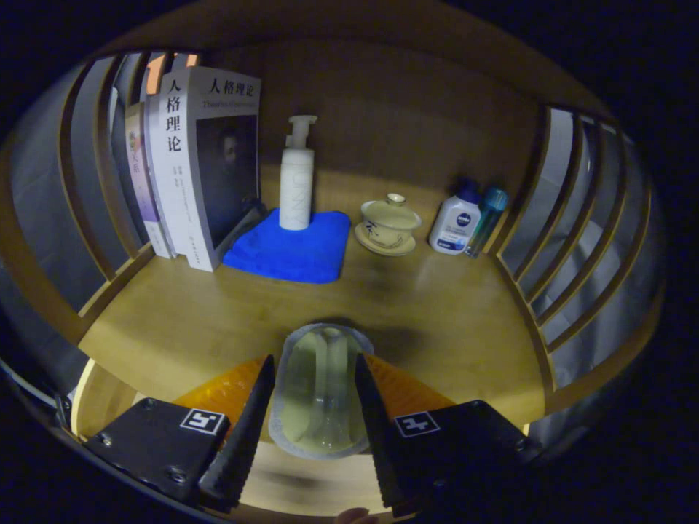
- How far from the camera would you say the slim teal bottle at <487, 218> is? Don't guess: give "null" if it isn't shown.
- 31.4 cm
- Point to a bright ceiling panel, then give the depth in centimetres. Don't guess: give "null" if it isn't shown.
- null
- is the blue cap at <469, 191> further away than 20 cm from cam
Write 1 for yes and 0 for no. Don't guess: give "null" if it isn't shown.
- 1
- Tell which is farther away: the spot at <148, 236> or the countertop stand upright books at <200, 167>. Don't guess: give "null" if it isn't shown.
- the spot at <148, 236>
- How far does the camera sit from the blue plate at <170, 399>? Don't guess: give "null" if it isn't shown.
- null
